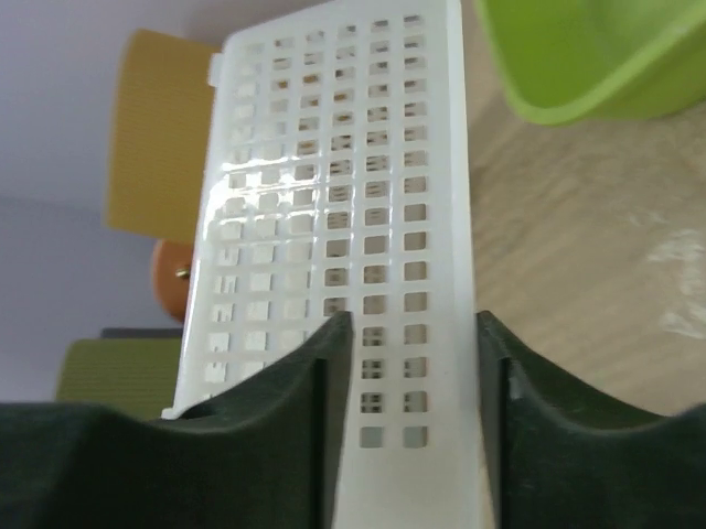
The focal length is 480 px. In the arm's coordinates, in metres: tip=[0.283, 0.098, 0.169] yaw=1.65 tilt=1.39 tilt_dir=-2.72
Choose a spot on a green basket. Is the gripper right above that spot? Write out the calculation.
Green basket: at (599, 57)
Spot straight below the gripper: (413, 321)
Error right in the picture ≈ -0.031 m (measured in the arm's xy plane; from this camera angle, the point appears right of the landing spot)
Error up in the picture ≈ 0.186 m
Picture right, in the arm's axes = (cos(yaw), sin(yaw)) = (cos(1.65), sin(1.65)) = (-0.079, 0.997)
Picture up, in the arm's axes = (-sin(yaw), cos(yaw)) = (-0.997, -0.079)
Move = error right × picture right + error up × picture up = -0.031 × (-0.079, 0.997) + 0.186 × (-0.997, -0.079) = (-0.183, -0.046) m
Goal = tip + move = (0.283, 0.098) + (-0.183, -0.046) = (0.100, 0.052) m
Distance to move = √((-0.183)² + (-0.046)²) = 0.189 m
Lined up (within 0.02 m)? 0.189 ≥ 0.02, so no
